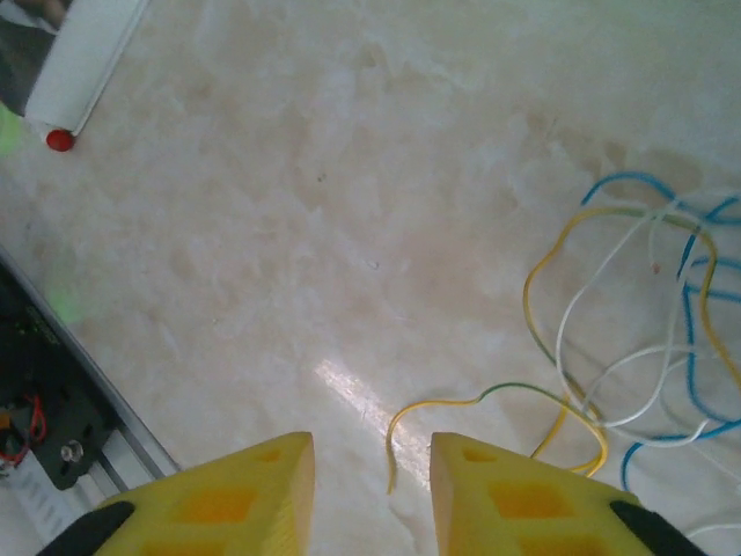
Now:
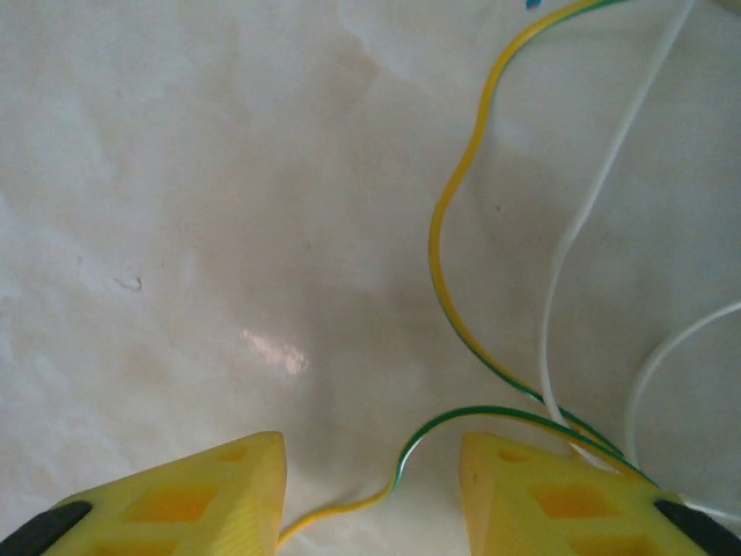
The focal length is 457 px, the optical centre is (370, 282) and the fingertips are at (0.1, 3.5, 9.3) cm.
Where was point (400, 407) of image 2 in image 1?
[488, 352]
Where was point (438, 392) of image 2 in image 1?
[508, 347]
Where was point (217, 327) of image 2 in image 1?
[409, 295]
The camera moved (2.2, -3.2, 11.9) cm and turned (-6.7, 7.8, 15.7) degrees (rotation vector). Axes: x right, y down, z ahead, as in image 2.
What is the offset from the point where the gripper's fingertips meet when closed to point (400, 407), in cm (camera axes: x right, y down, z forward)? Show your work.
Same point in image 1: (488, 352)
Lens distortion: small
Without the rotation = (488, 352) rotated by (6.7, -7.8, -15.7) degrees = (430, 273)
Disparity in y = 273 - 407 = -134 px
Pixels from centre = 273 - 282 = -9 px
Depth = (focal length * move down - pixels from centre * move ahead) / disparity = (457 * (-3.2) - (-9) * 11.9) / (-134) = (-1462.4 - (-107.1)) / (-134) = -1355.3 / (-134) = 10.1 cm
Right of the camera = (x - centre x) * depth / focal length = (400 - 370) * 10.1 / 457 = 0.7 cm
Down from the camera = (y - centre y) * depth / focal length = (407 - 282) * 10.1 / 457 = 2.8 cm
From the fingertips = (right, down, depth) - fingertips = (0.7, 2.8, 10.1) - (0.1, 3.5, 9.3) = (0.6, -0.7, 0.8) cm
Would closing now pinch that exact spot? maybe
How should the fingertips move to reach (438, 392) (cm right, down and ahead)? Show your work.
Same point in image 1: (508, 347)
Lens distortion: small
Without the rotation = (508, 347) rotated by (6.7, -7.8, -15.7) degrees = (447, 263)
Disparity in y = 263 - 392 = -129 px
Pixels from centre = 263 - 282 = -19 px
Depth = (focal length * move down - pixels from centre * move ahead) / disparity = (457 * (-3.2) - (-19) * 11.9) / (-129) = (-1462.4 - (-226.1)) / (-129) = -1236.3 / (-129) = 9.6 cm
Right of the camera = (x - centre x) * depth / focal length = (438 - 370) * 9.6 / 457 = 1.4 cm
Down from the camera = (y - centre y) * depth / focal length = (392 - 282) * 9.6 / 457 = 2.3 cm
From the fingertips = (right, down, depth) - fingertips = (1.4, 2.3, 9.6) - (0.1, 3.5, 9.3) = (1.3, -1.2, 0.3) cm
Would closing now pinch that exact spot? maybe
